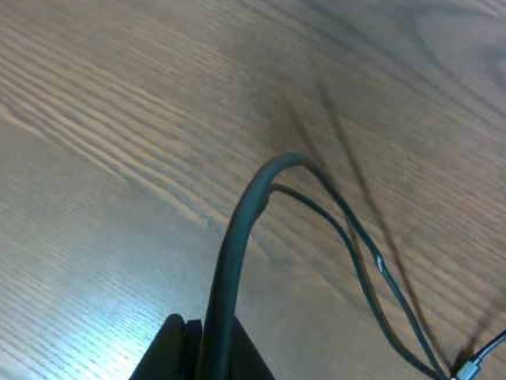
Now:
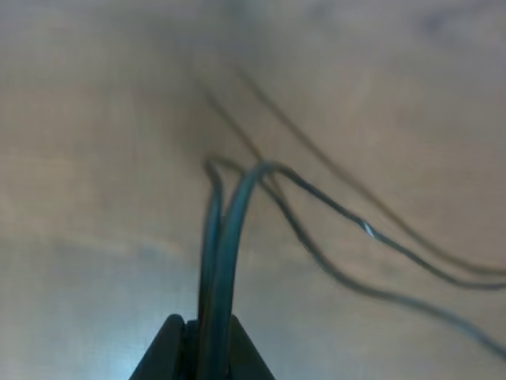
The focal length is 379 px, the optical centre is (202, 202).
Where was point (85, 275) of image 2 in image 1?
[147, 240]
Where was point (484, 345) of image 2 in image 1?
out of view
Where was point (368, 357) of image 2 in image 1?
out of view
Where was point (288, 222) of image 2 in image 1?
[362, 271]
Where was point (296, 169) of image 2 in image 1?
[392, 222]
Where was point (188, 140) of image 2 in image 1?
[297, 150]
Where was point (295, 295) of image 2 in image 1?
[340, 345]
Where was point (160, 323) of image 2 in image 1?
[200, 315]
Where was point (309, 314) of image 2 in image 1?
[346, 369]
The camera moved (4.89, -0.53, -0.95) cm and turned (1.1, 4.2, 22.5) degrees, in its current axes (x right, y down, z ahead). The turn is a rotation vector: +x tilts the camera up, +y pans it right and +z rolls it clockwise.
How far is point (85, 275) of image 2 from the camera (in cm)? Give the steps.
Match in image 1: (147, 240)
Lens distortion: small
With the camera's turn undone = (147, 240) rotated by (-1.1, -4.2, -22.5) degrees = (139, 272)
Parallax in x = 139 - 85 = 54 px
Pixels from centre = 139 - 202 = -63 px
Depth = (focal length * move right - pixels from centre * move ahead) / parallax = (379 * 4.89 - (-63) * (-0.95)) / 54 = (1853.31 - 59.85) / 54 = 1793.46 / 54 = 33.2 cm
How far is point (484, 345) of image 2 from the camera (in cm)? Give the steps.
Match in image 1: out of view, so can't triangulate
Depth by eye ~ 32.5 cm
